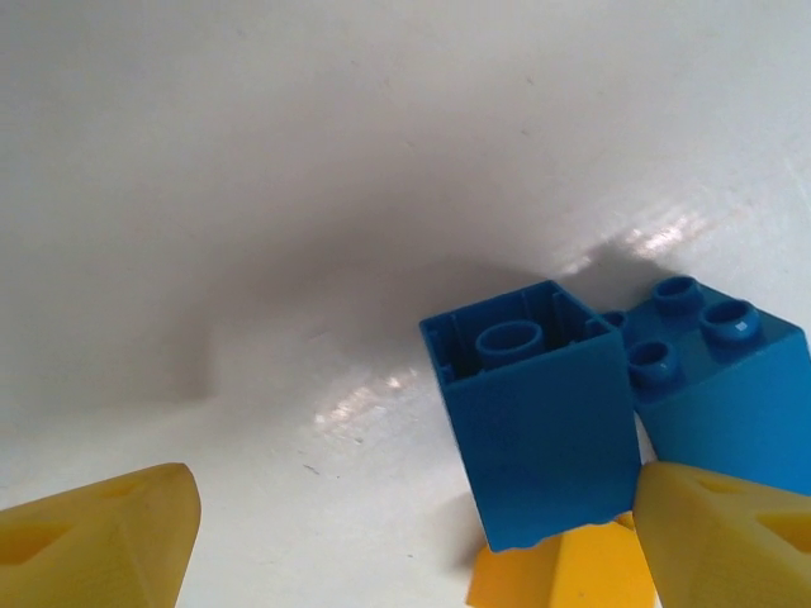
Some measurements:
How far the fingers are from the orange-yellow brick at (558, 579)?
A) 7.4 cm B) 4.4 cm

B) 4.4 cm

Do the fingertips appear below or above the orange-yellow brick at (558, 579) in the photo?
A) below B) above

B) above

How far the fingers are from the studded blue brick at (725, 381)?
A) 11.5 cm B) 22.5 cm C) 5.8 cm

C) 5.8 cm

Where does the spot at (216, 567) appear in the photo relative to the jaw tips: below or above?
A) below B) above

A) below

